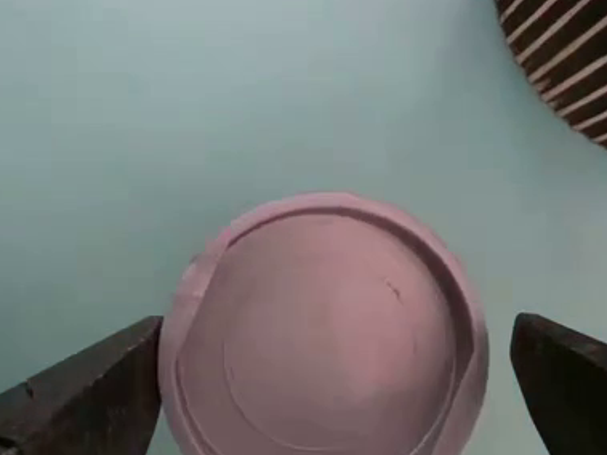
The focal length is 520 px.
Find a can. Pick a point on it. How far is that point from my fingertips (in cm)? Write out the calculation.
Where the fingertips would meet: at (357, 345), depth ≈ 10.9 cm
Can: at (324, 354), depth ≈ 10.6 cm
Forward = object depth − fingertip depth = 10.6 − 10.9 = -0.3 cm
Right of the fingertips ≈ -0.7 cm
Down from the fingertips ≈ 0.1 cm
Distance = √(forward² + right² + down²) = √((-0.3)² + (-0.7)² + 0.1²) = 0.8 cm
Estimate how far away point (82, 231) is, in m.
0.163
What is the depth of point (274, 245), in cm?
10.6
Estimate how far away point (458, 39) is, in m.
0.182
